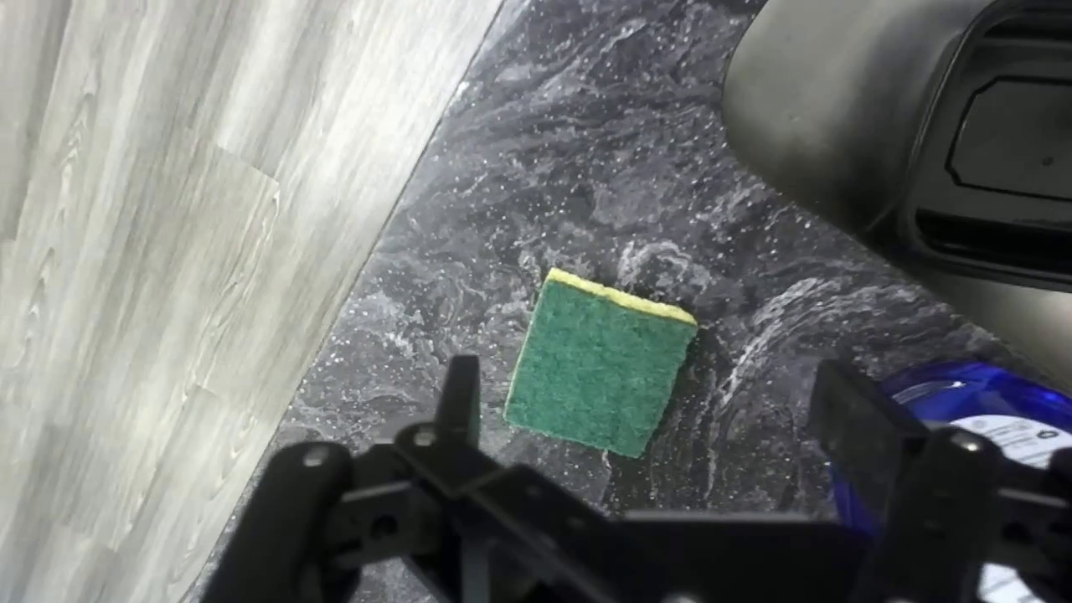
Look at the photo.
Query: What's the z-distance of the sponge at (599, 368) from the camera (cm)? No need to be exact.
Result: about 28 centimeters
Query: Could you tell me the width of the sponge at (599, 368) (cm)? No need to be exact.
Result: about 7 centimeters
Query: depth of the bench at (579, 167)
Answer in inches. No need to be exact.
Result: about 10 inches
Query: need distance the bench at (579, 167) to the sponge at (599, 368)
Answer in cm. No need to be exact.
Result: about 9 centimeters
